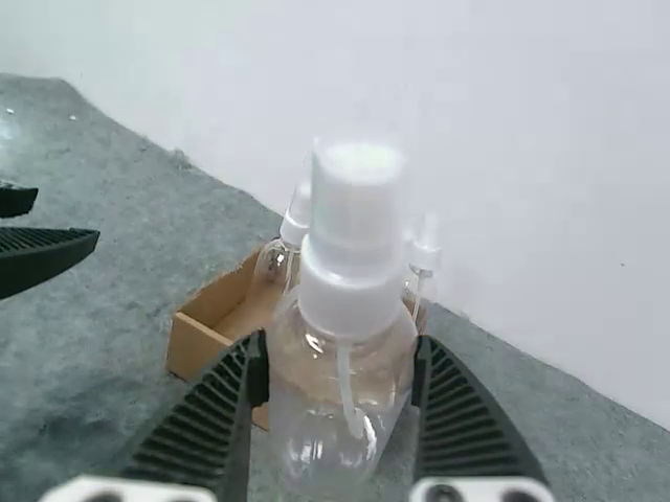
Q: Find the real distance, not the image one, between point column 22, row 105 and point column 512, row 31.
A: 595 mm.
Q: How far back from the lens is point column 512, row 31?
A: 421 mm.
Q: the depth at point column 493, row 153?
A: 462 mm.
